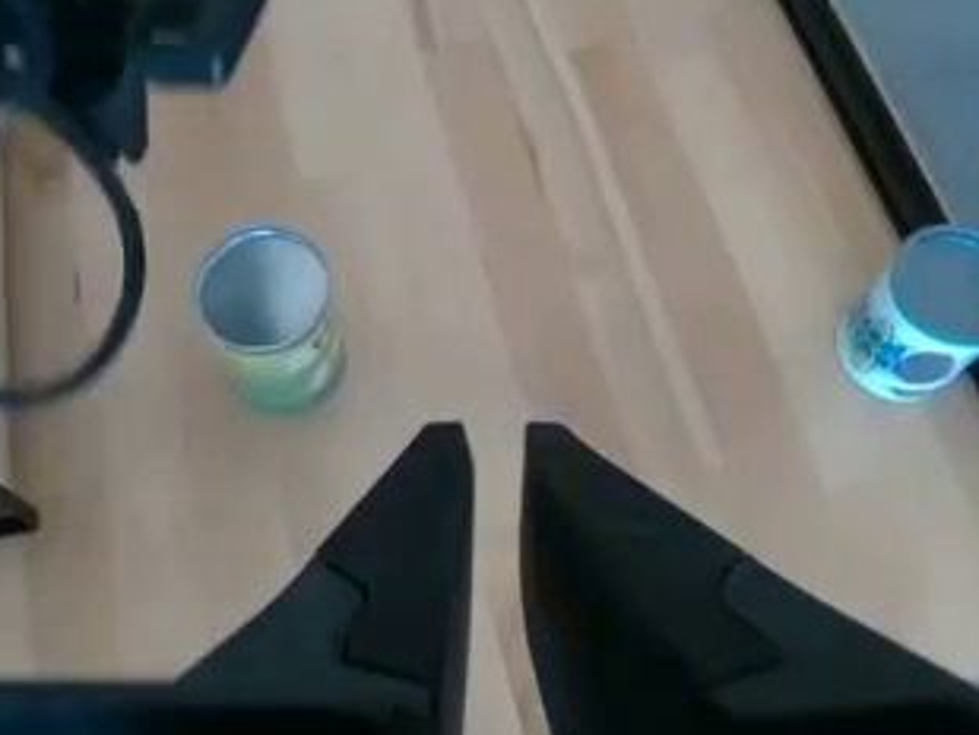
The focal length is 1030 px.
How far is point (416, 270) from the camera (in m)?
0.609
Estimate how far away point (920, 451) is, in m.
0.544
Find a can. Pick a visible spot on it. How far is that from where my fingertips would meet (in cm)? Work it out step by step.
Where the fingertips would meet: pixel (476, 478), depth ~ 10.9 cm
Can: pixel (261, 280), depth ~ 50.5 cm
Forward = object depth - fingertip depth = 50.5 - 10.9 = 39.6 cm
Right of the fingertips ~ -6.7 cm
Down from the fingertips ~ -3.0 cm
Straight-line distance = sqrt(forward**2 + right**2 + down**2) = sqrt(39.6**2 + (-6.7)**2 + (-3.0)**2) = 40.3 cm
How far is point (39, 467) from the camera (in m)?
0.569
